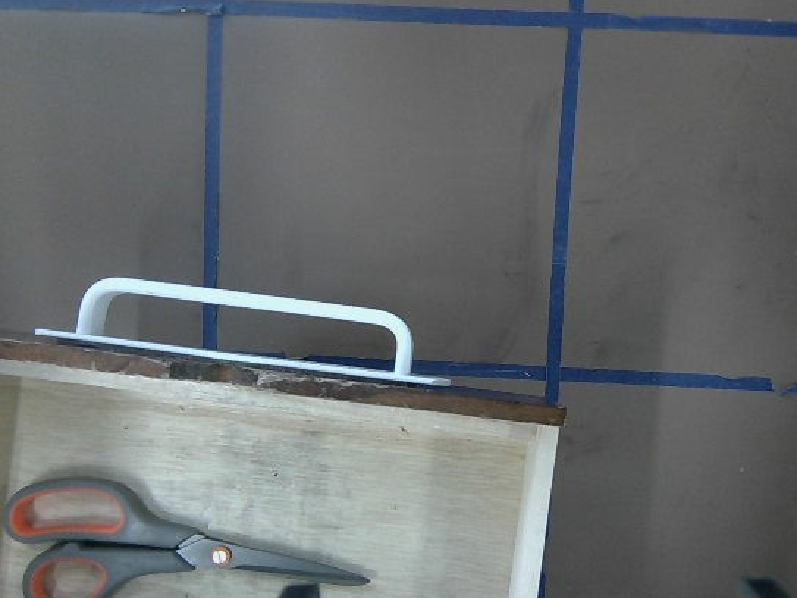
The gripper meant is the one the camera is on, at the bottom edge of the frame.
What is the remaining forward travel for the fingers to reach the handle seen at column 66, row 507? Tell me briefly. Close to 0.21 meters.
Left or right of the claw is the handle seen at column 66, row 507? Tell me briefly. Left.
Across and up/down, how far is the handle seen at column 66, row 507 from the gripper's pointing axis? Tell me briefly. Shift 0.24 meters to the left and 0.05 meters down.
